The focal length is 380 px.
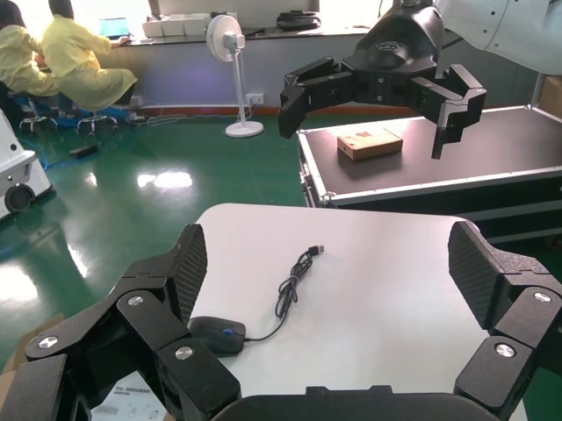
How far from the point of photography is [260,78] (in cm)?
362.0

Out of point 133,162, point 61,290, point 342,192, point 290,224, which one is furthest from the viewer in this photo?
point 133,162

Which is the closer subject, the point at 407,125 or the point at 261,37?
the point at 407,125

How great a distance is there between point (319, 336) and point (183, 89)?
3723mm

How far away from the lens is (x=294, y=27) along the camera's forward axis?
11.205ft

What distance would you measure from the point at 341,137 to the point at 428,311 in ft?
4.129

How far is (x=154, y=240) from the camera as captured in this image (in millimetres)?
2222

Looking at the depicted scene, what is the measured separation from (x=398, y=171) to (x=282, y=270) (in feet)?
3.216

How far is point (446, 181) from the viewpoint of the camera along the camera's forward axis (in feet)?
4.585

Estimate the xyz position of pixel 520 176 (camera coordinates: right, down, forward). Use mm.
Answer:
(926, -131, 1422)

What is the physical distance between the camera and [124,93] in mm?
3704

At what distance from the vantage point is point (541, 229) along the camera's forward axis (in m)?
1.590

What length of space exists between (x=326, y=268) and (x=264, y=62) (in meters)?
3.221

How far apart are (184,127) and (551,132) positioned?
2992 mm

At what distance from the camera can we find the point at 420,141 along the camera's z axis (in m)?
1.726

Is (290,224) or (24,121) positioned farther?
(24,121)

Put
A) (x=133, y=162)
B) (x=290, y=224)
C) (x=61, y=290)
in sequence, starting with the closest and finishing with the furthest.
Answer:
(x=290, y=224)
(x=61, y=290)
(x=133, y=162)

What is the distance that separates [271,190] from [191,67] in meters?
1.782

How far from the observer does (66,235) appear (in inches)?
89.62

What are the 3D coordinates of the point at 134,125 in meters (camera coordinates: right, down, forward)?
(-1.397, -0.814, 3.753)

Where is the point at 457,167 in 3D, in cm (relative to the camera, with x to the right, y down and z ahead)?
(71.2, -17.1, 149.7)

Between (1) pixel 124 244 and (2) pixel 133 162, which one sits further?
(2) pixel 133 162

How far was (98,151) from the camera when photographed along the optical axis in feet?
10.703
